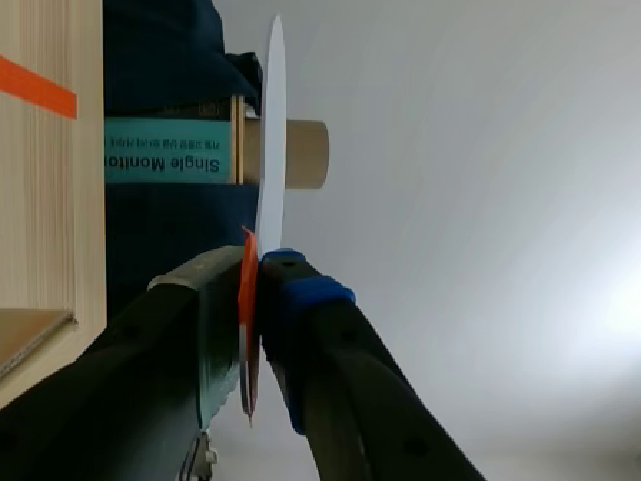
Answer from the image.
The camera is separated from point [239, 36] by 0.94 metres.
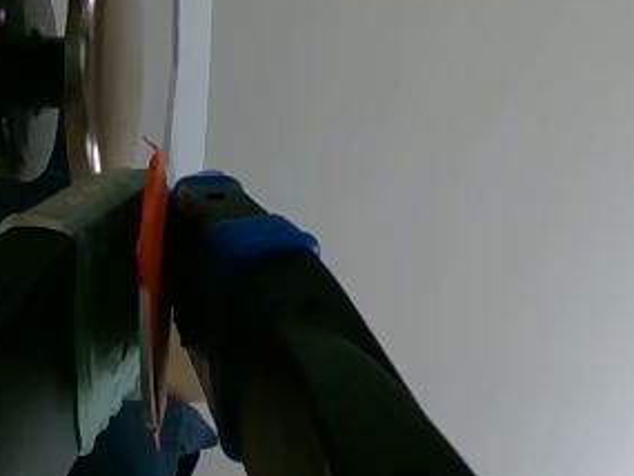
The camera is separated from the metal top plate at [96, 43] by 0.12 metres.
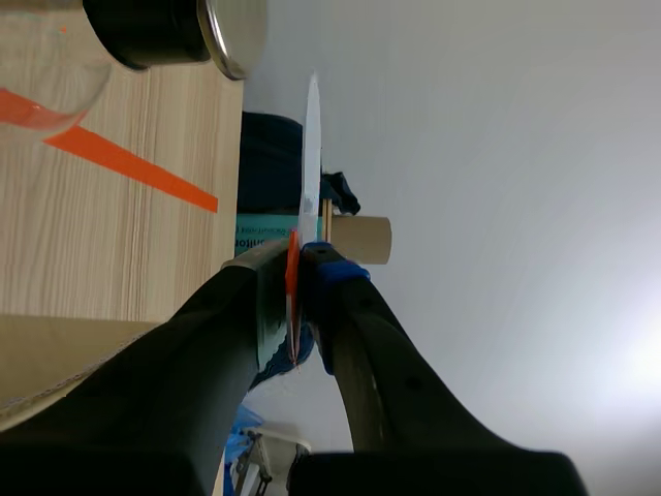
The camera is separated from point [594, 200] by 0.97 metres.
